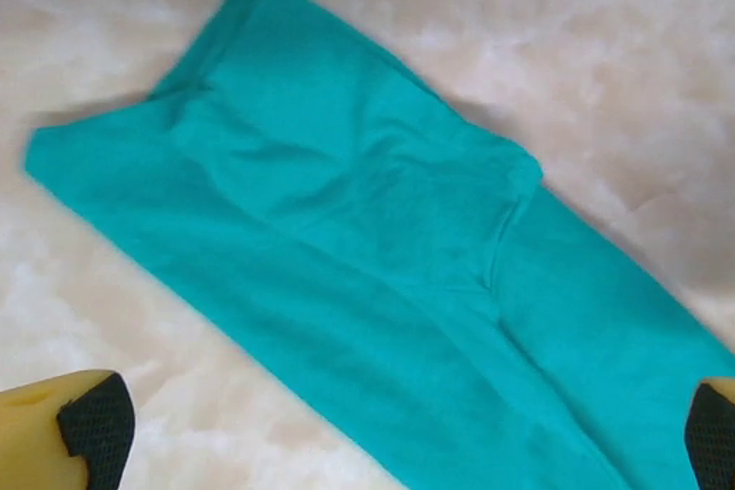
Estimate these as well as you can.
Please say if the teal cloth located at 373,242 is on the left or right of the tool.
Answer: left
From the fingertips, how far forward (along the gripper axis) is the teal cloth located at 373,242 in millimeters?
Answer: 167 mm
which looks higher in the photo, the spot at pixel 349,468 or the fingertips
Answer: the fingertips
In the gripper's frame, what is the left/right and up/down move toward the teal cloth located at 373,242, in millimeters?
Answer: left 17 mm, then down 67 mm
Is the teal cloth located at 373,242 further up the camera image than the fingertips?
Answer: yes
